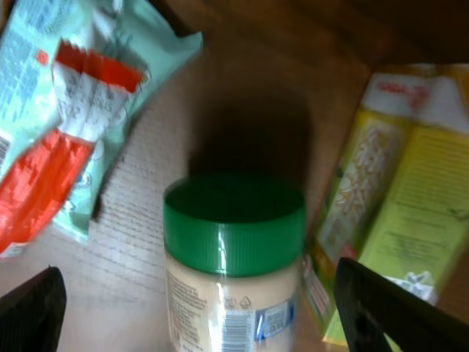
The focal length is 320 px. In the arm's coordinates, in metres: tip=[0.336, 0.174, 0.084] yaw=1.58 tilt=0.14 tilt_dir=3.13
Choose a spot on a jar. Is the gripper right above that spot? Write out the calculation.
Jar: pixel (234, 256)
Spot straight below the gripper: (192, 238)
Offset right in the picture ~ 0.017 m
Offset up in the picture ~ -0.006 m
Picture right, in the arm's axes = (cos(yaw), sin(yaw)) = (cos(1.58), sin(1.58)) = (-0.009, 1.000)
Picture up, in the arm's axes = (-sin(yaw), cos(yaw)) = (-1.000, -0.009)
Move = offset right * picture right + offset up * picture up = 0.017 * (-0.009, 1.000) + (-0.006) * (-1.000, -0.009) = (0.006, 0.017) m
New position = tip + move = (0.336, 0.174) + (0.006, 0.017) = (0.342, 0.191) m
Distance to move = sqrt(0.006**2 + 0.017**2) = 0.018 m
Lined up (within 0.02 m)? 0.018 < 0.02, so yes
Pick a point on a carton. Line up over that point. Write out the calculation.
Carton: pixel (410, 197)
Spot straight below the gripper: (192, 238)
Offset right in the picture ~ 0.088 m
Offset up in the picture ~ 0.015 m
Picture right, in the arm's axes = (cos(yaw), sin(yaw)) = (cos(1.58), sin(1.58)) = (-0.009, 1.000)
Picture up, in the arm's axes = (-sin(yaw), cos(yaw)) = (-1.000, -0.009)
Move = offset right * picture right + offset up * picture up = 0.088 * (-0.009, 1.000) + 0.015 * (-1.000, -0.009) = (-0.016, 0.088) m
New position = tip + move = (0.336, 0.174) + (-0.016, 0.088) = (0.320, 0.262) m
Distance to move = sqrt((-0.016)**2 + 0.088**2) = 0.089 m
Lined up already (within 0.02 m)? 0.089 >= 0.02, so no
